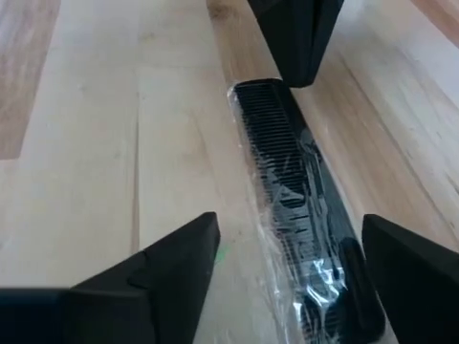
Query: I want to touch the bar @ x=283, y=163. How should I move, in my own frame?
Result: 0 millimeters left, then 11 millimeters up, then 35 millimeters forward.
